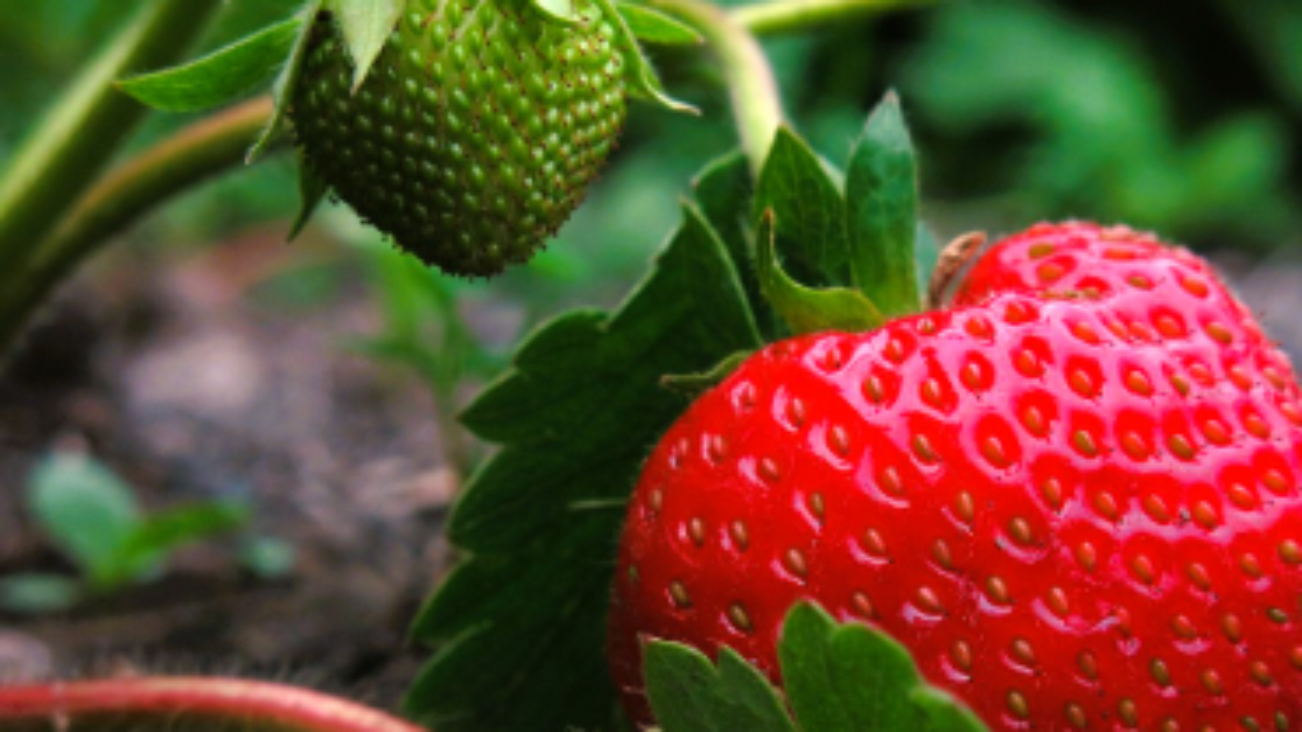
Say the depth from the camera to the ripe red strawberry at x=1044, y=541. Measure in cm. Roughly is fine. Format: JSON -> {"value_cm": 14}
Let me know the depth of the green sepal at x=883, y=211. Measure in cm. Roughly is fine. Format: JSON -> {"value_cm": 15}
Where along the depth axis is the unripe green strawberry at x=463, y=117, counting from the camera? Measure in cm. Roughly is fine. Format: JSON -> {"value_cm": 13}
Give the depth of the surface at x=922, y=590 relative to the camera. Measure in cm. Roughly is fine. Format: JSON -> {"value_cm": 14}
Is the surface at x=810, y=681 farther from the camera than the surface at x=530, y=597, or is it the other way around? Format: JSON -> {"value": "surface at x=530, y=597"}
